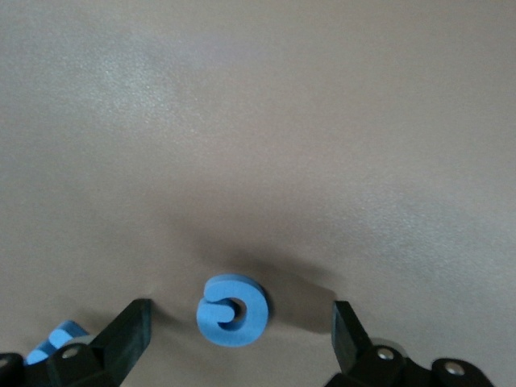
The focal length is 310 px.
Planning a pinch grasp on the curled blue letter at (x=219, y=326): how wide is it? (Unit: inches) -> Close to 1.2 in.
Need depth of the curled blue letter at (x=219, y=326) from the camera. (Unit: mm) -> 140 mm, roughly.
